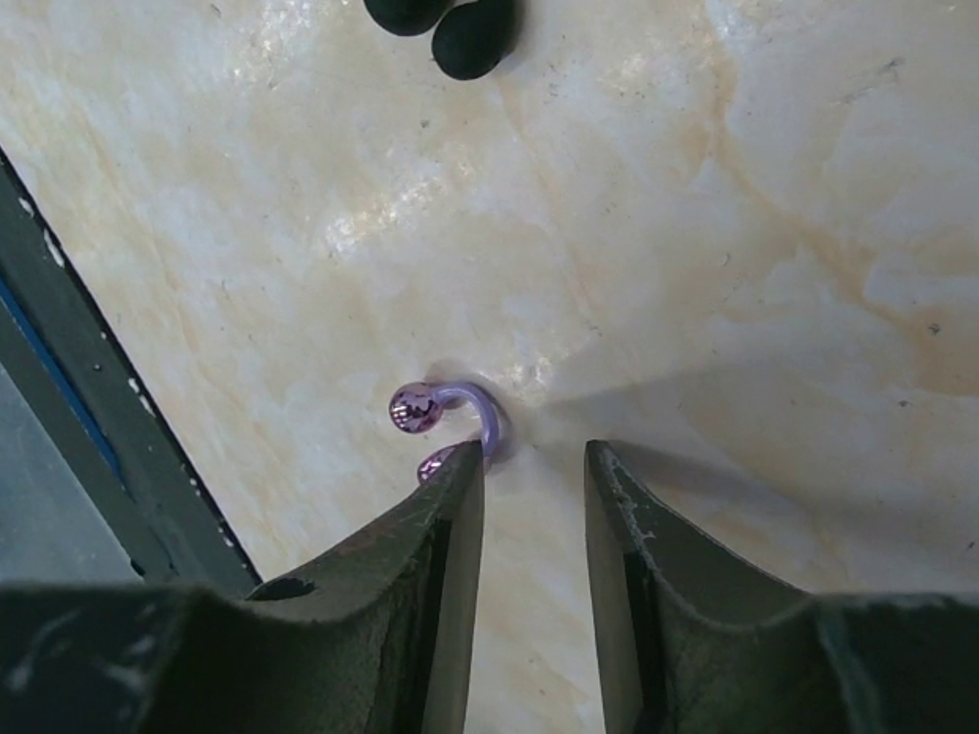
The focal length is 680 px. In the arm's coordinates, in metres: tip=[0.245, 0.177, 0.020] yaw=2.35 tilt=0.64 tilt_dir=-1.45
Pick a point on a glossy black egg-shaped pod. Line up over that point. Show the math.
Glossy black egg-shaped pod: pixel (476, 32)
Going straight down, the gripper lands at: (555, 434)
Error right in the image ≈ -0.010 m
Error up in the image ≈ 0.083 m
Image right, in the arm's axes = (cos(yaw), sin(yaw)) = (cos(2.35), sin(2.35)) = (-0.703, 0.711)
Image up, in the arm's axes = (-sin(yaw), cos(yaw)) = (-0.711, -0.703)
Move = error right · image right + error up · image up = -0.010 · (-0.703, 0.711) + 0.083 · (-0.711, -0.703) = (-0.052, -0.065) m
Target = tip + move = (0.245, 0.177) + (-0.052, -0.065) = (0.193, 0.112) m
Distance to move = √((-0.052)² + (-0.065)²) = 0.083 m
Already lined up (within 0.02 m)? 0.083 ≥ 0.02, so no
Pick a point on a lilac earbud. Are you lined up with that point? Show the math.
Lilac earbud: pixel (421, 399)
Going straight down, the gripper lands at: (555, 434)
Error right in the image ≈ -0.035 m
Error up in the image ≈ 0.001 m
Image right, in the arm's axes = (cos(yaw), sin(yaw)) = (cos(2.35), sin(2.35)) = (-0.703, 0.711)
Image up, in the arm's axes = (-sin(yaw), cos(yaw)) = (-0.711, -0.703)
Move = error right · image right + error up · image up = -0.035 · (-0.703, 0.711) + 0.001 · (-0.711, -0.703) = (0.024, -0.026) m
Target = tip + move = (0.245, 0.177) + (0.024, -0.026) = (0.269, 0.151) m
Distance to move = √(0.024² + (-0.026)²) = 0.035 m
Lined up (within 0.02 m)? 0.035 ≥ 0.02, so no
